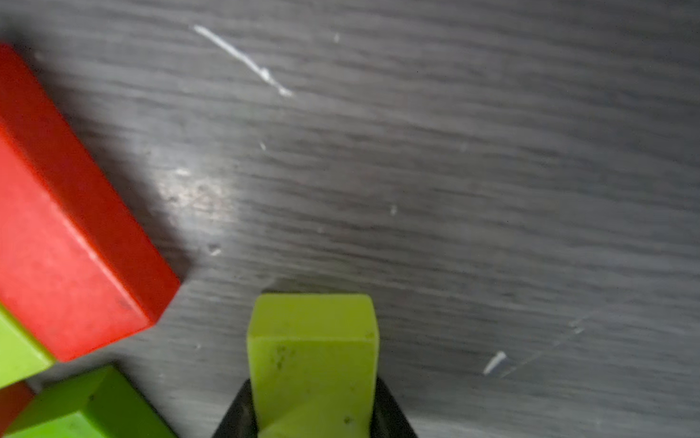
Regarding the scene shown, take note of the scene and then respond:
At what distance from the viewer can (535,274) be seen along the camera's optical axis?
8.0cm

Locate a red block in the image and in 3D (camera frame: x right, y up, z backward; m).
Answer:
[17, 199], at (-0.061, 0.003, -0.052)

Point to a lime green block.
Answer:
(312, 353)

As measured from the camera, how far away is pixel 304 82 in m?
0.060

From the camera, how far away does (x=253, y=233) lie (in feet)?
0.234

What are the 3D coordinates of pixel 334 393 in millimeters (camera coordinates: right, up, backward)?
(-4, -39, -77)

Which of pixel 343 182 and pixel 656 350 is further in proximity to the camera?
pixel 656 350

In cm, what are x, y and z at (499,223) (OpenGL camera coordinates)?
(3.2, -0.1, -7.4)

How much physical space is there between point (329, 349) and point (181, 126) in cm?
5.5

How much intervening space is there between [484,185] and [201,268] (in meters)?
0.067

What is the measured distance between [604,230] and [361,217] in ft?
0.176

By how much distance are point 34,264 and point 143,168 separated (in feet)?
0.087

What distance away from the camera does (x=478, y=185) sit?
0.070m

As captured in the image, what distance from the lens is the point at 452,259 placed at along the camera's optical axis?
0.077 meters

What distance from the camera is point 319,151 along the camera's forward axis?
0.213 feet

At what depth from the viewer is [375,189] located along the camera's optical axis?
6.9cm

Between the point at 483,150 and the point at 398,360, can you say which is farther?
the point at 398,360

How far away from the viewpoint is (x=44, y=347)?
0.067 m
